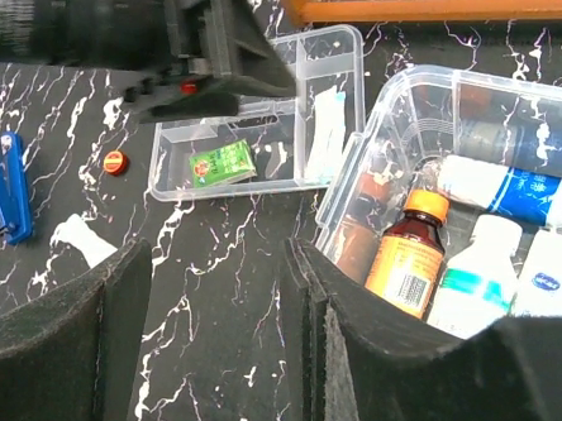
can you tell me if the white bottle seen at column 477, row 287 is down or up from the small green box seen at column 228, row 164 in the picture? down
Going by the photo, to move the white bottle seen at column 477, row 287 to where the red cap seen at column 115, row 162 is, would you go right or left? left
If the robot picked up the red cap seen at column 115, row 162, which way would it have to carry it in the image to reach the white bottle seen at column 477, row 287, down or up? down
